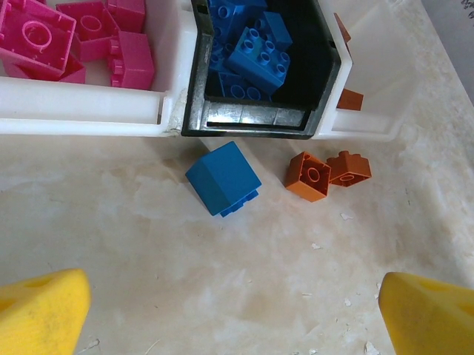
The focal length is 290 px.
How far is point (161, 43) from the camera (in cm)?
18.8
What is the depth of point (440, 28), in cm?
64.5
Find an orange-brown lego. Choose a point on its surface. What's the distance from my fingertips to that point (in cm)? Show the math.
Where the fingertips would meet: pixel (234, 286), depth ~ 9.4 cm
Orange-brown lego: pixel (308, 174), depth ~ 24.8 cm
Ahead = object depth - fingertip depth = 24.8 - 9.4 = 15.4 cm
Right of the fingertips ~ 6.4 cm
Down from the fingertips ~ -3.9 cm
Distance = sqrt(ahead**2 + right**2 + down**2) = sqrt(15.4**2 + 6.4**2 + (-3.9)**2) = 17.1 cm
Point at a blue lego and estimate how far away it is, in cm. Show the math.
Pixel: (255, 59)
Opposite edges: (236, 45), (285, 78)
Size in pixels = sqrt((285 - 236)**2 + (78 - 45)**2) = 59 px
Physical size ~ 4.7 cm
Depth = focal length * physical size / size in pixels = 290 * 4.7 / 59 = 23.1 cm
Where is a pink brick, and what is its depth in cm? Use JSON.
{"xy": [37, 32], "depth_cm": 15.7}
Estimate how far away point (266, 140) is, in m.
0.268
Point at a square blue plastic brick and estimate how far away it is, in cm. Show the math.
Pixel: (223, 177)
Opposite edges: (207, 154), (241, 206)
Size in pixels = sqrt((241 - 207)**2 + (206 - 154)**2) = 62 px
Physical size ~ 4.2 cm
Depth = focal length * physical size / size in pixels = 290 * 4.2 / 62 = 19.6 cm
